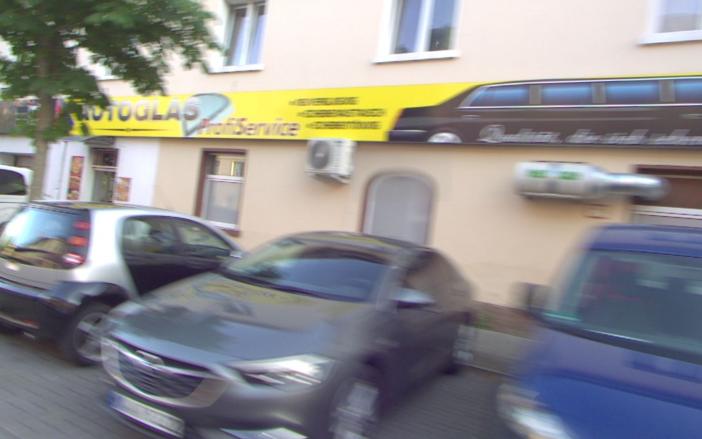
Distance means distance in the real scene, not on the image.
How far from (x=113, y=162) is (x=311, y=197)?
6772mm

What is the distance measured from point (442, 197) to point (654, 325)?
5218 millimetres

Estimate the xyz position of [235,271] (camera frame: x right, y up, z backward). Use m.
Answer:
(-1.04, -0.45, -4.39)

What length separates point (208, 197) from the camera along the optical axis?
38.9 feet

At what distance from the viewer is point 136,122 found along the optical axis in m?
12.6

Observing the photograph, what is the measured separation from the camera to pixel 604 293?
4723mm

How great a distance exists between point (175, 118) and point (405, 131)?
6.02m

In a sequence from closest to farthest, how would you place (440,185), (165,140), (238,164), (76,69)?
(76,69)
(440,185)
(238,164)
(165,140)

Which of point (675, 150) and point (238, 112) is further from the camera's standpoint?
point (238, 112)

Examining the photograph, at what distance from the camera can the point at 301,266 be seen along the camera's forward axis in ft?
17.5

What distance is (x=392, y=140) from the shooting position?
9212 mm

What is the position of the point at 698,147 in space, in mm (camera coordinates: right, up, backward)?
(4759, 938, -7142)

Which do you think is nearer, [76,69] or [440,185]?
[76,69]

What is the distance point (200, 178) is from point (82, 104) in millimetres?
4222

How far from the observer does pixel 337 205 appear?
986 centimetres

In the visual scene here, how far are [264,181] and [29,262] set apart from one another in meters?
6.55

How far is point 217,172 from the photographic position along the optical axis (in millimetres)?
11734

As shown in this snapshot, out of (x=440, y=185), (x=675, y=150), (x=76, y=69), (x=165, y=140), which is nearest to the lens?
(x=76, y=69)

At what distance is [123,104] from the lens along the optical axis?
12873mm

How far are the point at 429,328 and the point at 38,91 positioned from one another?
588cm

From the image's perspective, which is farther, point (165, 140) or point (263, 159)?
point (165, 140)

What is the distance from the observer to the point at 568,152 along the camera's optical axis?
316 inches

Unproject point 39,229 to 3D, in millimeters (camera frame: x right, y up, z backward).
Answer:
(-3255, -96, -5022)
